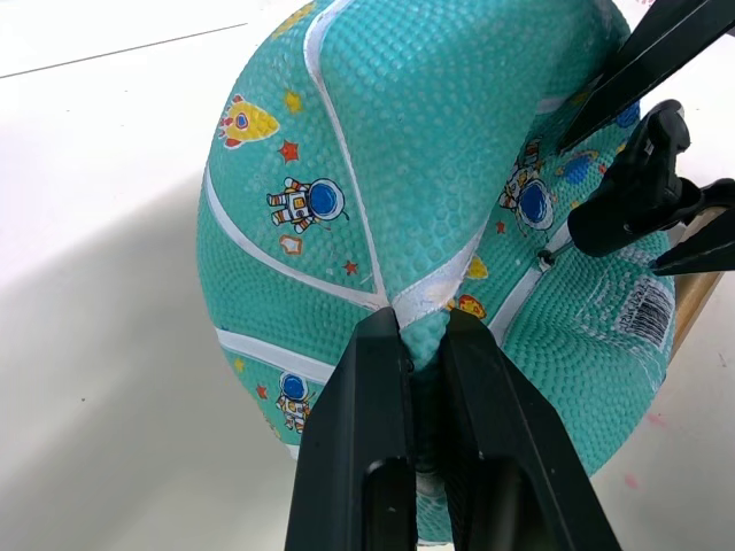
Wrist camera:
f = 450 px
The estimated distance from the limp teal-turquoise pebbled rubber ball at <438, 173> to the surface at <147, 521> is 170 millimeters.
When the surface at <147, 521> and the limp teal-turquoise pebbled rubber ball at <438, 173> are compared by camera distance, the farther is the surface at <147, 521>.
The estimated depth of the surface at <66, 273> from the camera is 227 millimeters.
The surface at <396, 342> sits 75 millimeters from the camera.
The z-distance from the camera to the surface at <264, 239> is 111 millimeters.
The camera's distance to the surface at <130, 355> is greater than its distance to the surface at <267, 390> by 77 millimeters.
